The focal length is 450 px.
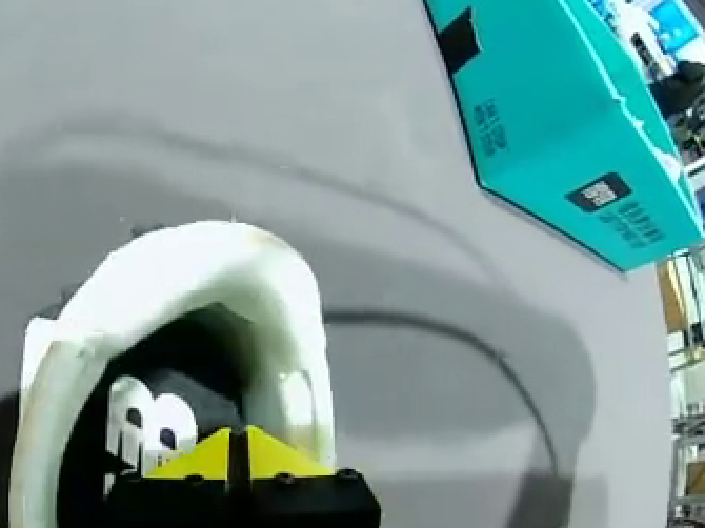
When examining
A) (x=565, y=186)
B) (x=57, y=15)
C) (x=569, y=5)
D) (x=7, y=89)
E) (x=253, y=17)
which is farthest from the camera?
(x=569, y=5)

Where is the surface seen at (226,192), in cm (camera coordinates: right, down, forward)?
(-6.2, -3.6, 21.4)

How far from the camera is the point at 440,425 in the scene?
0.26m

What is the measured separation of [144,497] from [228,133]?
0.20 metres

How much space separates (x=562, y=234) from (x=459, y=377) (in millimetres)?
251

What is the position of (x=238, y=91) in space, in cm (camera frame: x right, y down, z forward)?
(-6.2, -10.1, 24.1)

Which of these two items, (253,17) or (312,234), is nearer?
(312,234)

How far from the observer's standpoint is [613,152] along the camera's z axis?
0.31 m

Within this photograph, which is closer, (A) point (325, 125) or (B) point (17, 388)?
(B) point (17, 388)

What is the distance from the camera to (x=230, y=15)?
26.0cm

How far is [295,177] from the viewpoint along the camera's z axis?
9.62 inches

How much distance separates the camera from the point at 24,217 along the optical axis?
5.90 inches

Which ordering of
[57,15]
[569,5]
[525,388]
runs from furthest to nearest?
[569,5] → [525,388] → [57,15]

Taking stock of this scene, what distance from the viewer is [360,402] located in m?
0.23

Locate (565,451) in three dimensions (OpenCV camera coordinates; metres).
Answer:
(0.199, 0.159, 0.342)

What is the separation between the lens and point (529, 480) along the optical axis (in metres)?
0.30

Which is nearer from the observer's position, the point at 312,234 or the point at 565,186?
the point at 312,234

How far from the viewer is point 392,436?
23.1cm

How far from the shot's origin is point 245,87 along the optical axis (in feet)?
0.81

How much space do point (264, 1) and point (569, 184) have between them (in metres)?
0.28

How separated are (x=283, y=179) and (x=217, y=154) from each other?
0.04 metres

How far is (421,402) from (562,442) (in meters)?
0.19

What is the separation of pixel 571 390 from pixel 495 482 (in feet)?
0.48
